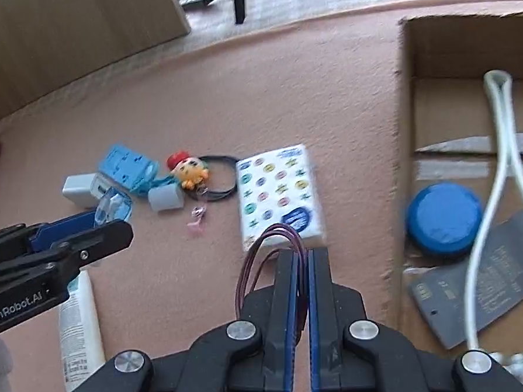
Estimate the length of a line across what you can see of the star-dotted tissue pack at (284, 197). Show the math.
Real size ~ 5.4 cm
Endpoints: (239, 203), (316, 194)
Size in pixels = sqrt((316 - 239)**2 + (203 - 194)**2) = 78 px
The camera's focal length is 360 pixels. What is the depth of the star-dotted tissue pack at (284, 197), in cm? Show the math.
Distance = focal length * real size / size in pixels = 360 * 5.4 / 78 = 24.9 cm
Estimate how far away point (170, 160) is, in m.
0.301
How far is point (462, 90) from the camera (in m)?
0.268
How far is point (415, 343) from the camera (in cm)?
18.7
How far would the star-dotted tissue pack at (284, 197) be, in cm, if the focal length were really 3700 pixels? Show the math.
Distance = focal length * real size / size in pixels = 3700 * 5.4 / 78 = 256.2 cm
